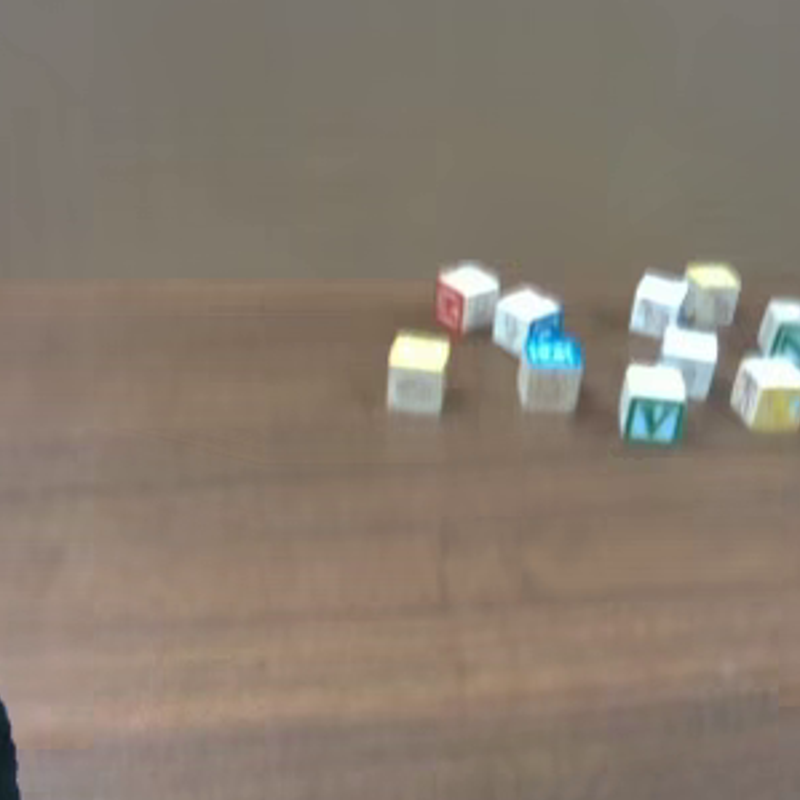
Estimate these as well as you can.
[request] Suppose the white cube located at column 688, row 346 moved straight down the image without any sideways drift. Would it end up in the right half of the frame?
[reply] yes
[request] Is it true that the white cube located at column 688, row 346 is anywhere but the left half of the image?
[reply] yes
